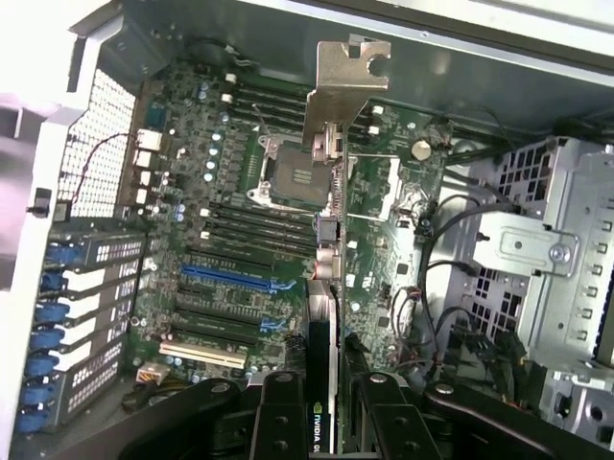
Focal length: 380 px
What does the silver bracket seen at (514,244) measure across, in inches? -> roughly 2 in
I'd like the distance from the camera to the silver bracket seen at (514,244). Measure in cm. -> Close to 31 cm.
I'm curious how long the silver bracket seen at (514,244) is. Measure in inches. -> Looks like 3 in.
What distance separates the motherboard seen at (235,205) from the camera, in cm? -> About 38 cm.
